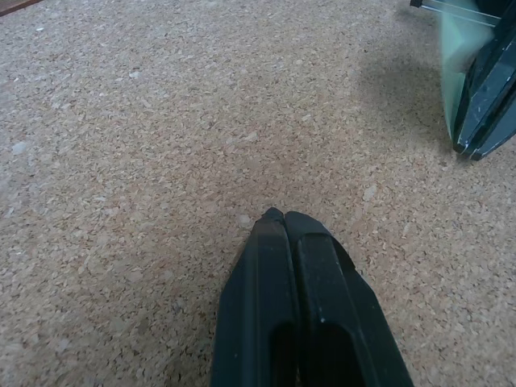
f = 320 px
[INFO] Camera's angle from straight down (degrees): 31
